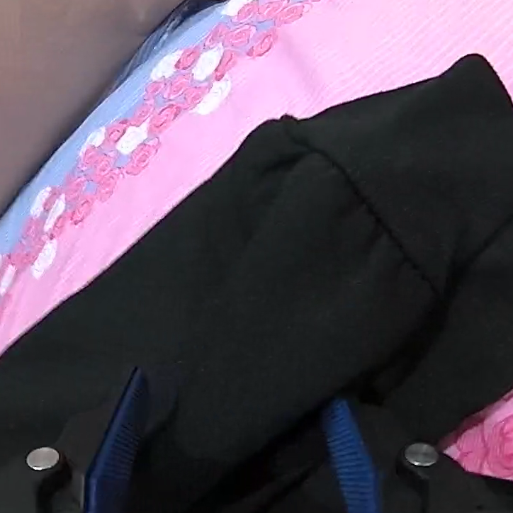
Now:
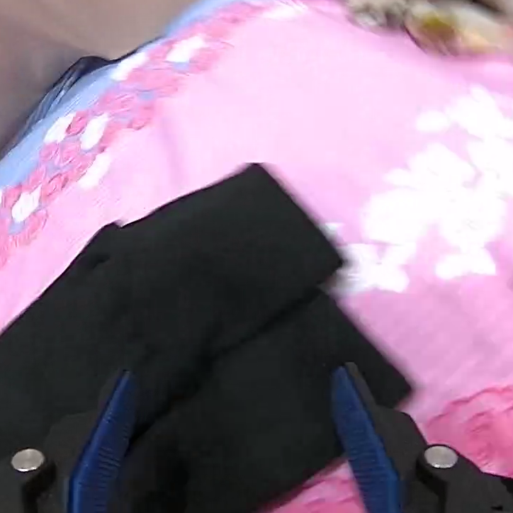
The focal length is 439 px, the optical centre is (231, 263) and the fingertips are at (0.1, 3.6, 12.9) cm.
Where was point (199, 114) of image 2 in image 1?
[327, 36]
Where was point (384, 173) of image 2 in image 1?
out of view
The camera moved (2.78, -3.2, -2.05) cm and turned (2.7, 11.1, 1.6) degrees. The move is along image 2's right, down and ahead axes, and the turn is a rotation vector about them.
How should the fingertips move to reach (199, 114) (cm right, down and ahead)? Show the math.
Match in image 1: (327, 36)
Lens distortion: too large to triangulate
Depth by eye ~ 26.0 cm
Right of the camera ~ -2.0 cm
Down from the camera ~ -9.2 cm
Offset = (right, down, depth) - fingertips = (-2.0, -9.2, 26.0) - (0.1, 3.6, 12.9) = (-2.1, -12.8, 13.1) cm
Is that point where the fingertips would close? no
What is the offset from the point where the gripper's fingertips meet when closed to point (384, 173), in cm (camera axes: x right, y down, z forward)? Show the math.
Match in image 1: out of view, so can't triangulate
Depth by eye ~ 16.8 cm
Right of the camera ~ 6.2 cm
Down from the camera ~ -3.7 cm
Offset = (right, down, depth) - fingertips = (6.2, -3.7, 16.8) - (0.1, 3.6, 12.9) = (6.1, -7.3, 3.9) cm
Is that point where the fingertips would close? no
